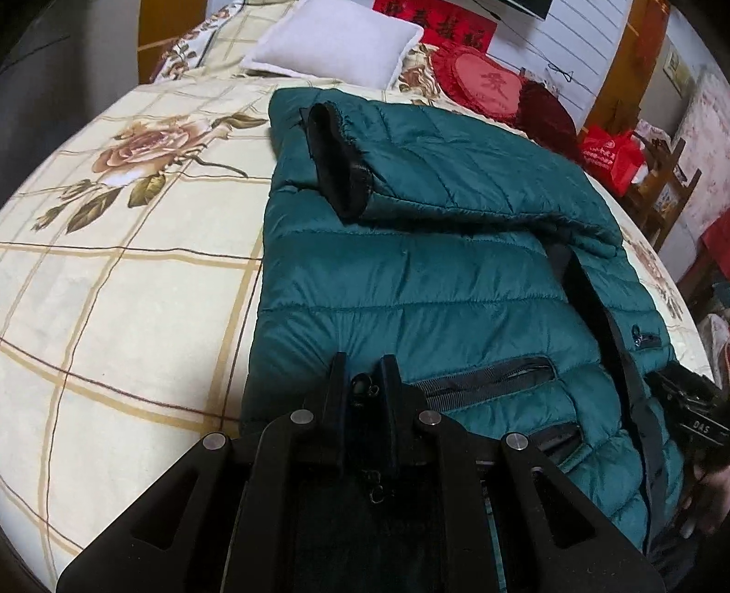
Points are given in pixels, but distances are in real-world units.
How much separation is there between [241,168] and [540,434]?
296 millimetres

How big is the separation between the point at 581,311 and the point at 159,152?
428 mm

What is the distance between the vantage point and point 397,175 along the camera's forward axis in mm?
144

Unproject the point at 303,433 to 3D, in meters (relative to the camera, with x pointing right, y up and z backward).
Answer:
(-0.017, -0.037, -0.069)

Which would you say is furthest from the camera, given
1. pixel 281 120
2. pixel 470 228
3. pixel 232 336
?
pixel 281 120

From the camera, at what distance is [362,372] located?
11.2cm

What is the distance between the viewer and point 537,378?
0.405ft

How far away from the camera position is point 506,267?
170 mm

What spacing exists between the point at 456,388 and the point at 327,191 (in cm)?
13.4

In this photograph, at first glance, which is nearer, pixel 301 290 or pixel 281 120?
pixel 301 290

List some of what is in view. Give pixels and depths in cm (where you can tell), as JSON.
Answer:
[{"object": "white square pillow", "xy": [338, 36]}, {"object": "black knitted cuff", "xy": [335, 166], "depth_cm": 16.2}]

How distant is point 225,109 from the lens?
0.318 m

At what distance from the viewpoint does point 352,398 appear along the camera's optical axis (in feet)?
0.339

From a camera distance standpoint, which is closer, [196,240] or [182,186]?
[196,240]

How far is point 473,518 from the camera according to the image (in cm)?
4.1

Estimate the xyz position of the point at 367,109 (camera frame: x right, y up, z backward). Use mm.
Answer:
(2, 141, -181)

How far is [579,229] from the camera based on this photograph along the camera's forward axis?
0.682 ft

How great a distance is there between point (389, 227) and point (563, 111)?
56.43 inches
